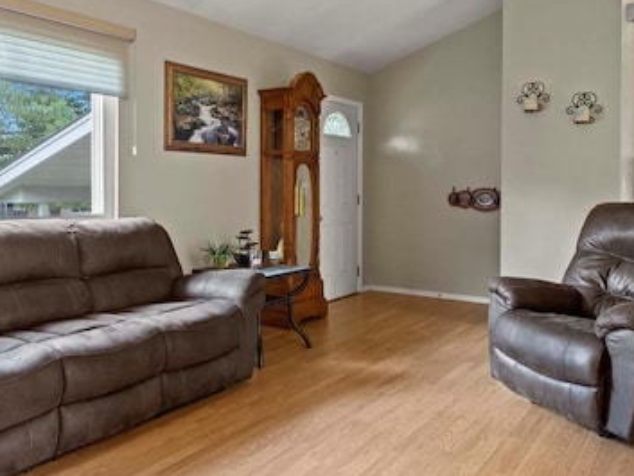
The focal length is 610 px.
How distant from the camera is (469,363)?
4.22m

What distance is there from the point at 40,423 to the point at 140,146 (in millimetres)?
2128

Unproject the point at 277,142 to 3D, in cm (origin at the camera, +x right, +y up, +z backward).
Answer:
(-35, 83, -529)

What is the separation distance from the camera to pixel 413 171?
674 centimetres

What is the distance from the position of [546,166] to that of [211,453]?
361cm

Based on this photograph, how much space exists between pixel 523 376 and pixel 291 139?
2.80 metres

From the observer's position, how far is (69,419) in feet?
8.68

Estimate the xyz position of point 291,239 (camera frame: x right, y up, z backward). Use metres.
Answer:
(-0.22, -0.01, -5.32)

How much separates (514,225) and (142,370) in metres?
3.46

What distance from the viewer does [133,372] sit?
2871mm

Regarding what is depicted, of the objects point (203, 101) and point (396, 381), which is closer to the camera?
point (396, 381)

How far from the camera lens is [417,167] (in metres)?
6.72

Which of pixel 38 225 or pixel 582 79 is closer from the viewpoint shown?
pixel 38 225

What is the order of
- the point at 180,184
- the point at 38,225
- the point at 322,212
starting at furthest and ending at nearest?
the point at 322,212 > the point at 180,184 > the point at 38,225

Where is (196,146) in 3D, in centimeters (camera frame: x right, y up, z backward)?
(-91, 70, -459)

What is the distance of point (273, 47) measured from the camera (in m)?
5.39

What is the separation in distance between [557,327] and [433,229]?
11.7 feet

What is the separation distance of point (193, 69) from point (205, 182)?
2.83ft

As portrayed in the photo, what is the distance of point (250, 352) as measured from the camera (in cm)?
370

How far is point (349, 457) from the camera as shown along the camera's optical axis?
2.77 metres

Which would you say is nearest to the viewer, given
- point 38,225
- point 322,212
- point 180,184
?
point 38,225

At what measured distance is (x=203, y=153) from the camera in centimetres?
468
